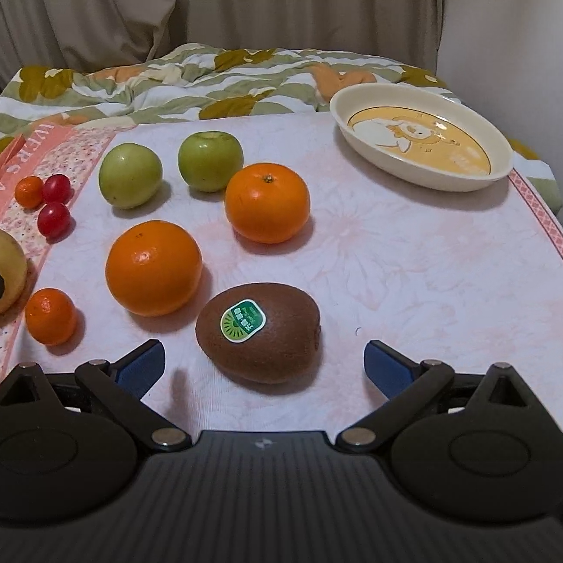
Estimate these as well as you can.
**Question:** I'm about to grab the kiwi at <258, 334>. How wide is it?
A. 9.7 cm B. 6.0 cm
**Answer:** B.

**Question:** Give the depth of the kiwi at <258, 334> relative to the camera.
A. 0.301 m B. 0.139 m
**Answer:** B.

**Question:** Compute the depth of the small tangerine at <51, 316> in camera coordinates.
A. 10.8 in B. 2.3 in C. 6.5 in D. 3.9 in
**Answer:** C.

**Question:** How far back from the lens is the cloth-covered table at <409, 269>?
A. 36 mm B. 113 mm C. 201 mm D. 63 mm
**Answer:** C.

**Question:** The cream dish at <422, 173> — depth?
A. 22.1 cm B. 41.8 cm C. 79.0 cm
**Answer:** A.

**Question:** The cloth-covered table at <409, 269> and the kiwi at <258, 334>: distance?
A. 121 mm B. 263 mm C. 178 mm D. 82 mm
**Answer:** A.

